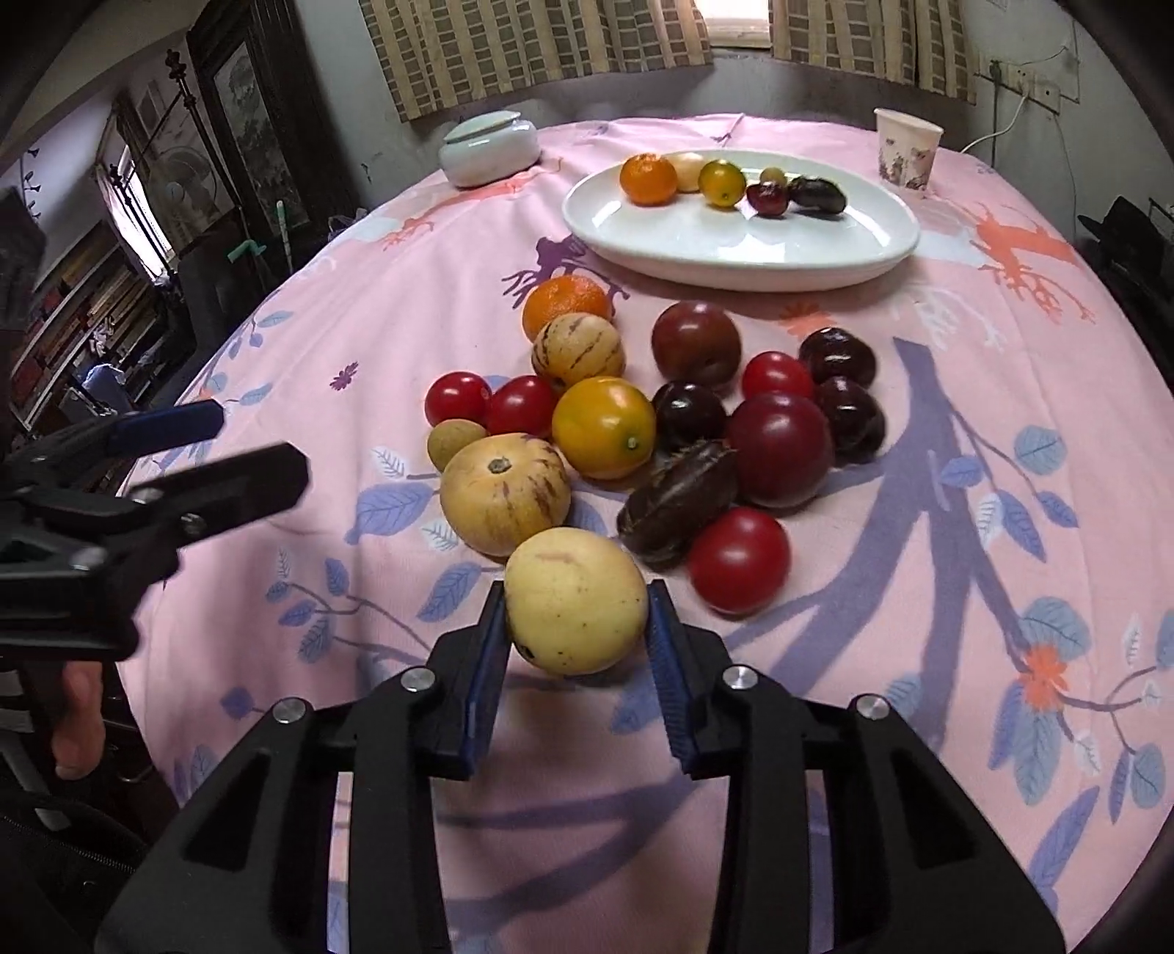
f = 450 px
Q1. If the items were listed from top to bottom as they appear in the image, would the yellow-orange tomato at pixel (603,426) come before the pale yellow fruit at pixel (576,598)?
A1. yes

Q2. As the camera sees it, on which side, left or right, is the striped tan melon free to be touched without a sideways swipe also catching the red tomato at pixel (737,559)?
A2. left

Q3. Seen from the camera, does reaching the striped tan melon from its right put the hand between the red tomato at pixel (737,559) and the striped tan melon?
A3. yes

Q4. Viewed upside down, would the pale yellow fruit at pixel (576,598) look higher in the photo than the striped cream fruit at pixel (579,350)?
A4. yes

